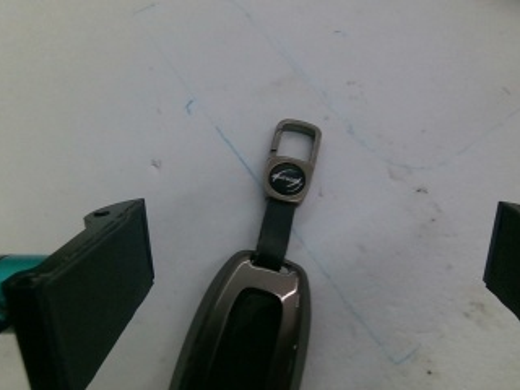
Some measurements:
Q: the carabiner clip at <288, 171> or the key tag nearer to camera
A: The key tag.
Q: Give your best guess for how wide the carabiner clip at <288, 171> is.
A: About 2.0 cm.
